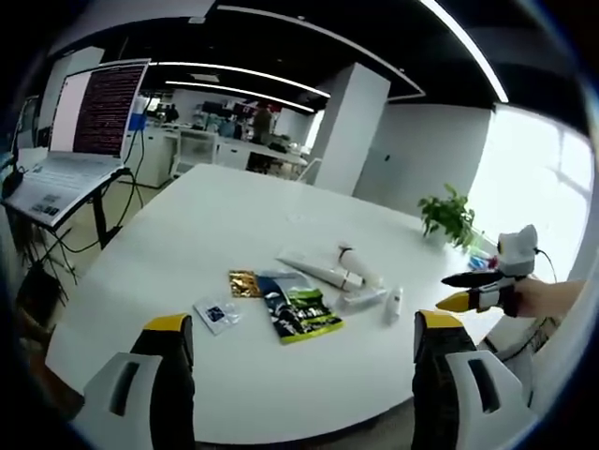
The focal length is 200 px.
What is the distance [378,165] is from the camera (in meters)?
3.515

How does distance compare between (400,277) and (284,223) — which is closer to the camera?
(400,277)

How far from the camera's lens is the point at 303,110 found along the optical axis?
519.7 centimetres

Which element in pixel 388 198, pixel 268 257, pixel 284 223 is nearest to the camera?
pixel 268 257

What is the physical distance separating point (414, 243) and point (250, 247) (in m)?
0.787

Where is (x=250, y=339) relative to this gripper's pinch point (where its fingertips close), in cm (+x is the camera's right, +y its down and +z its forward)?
(-7.1, 10.9, 10.9)

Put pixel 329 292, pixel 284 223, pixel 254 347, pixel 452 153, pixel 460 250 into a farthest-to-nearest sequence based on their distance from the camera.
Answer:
1. pixel 452 153
2. pixel 460 250
3. pixel 284 223
4. pixel 329 292
5. pixel 254 347

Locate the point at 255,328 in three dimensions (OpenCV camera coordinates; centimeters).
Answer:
(-7.1, 15.1, 25.4)

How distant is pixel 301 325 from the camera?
283mm

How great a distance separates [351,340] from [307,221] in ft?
1.516

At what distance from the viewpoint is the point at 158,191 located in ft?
6.595

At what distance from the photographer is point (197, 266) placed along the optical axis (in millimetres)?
326

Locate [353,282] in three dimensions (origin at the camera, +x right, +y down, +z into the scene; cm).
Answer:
(10.3, 12.0, 39.0)

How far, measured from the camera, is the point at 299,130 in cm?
555.0

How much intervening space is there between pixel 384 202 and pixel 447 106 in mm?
2100

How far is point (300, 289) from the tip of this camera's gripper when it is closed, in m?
0.248

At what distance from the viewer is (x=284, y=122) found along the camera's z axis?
529.7cm

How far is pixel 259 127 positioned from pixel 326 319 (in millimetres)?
4294

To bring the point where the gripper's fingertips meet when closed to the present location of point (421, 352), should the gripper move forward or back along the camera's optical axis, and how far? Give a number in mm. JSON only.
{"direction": "back", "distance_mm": 57}

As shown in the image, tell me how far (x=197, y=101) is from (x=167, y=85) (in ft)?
4.263

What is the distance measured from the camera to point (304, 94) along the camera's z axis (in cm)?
488.5

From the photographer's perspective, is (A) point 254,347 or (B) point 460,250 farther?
(B) point 460,250

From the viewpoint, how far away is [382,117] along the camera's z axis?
351.7cm

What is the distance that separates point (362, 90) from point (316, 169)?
1495 mm

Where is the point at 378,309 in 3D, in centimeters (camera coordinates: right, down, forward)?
(15.6, 17.8, 36.6)

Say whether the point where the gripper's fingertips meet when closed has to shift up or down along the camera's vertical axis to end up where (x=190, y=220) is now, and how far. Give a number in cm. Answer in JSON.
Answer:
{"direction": "up", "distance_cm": 6.0}

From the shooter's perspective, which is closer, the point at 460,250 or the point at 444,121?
the point at 460,250
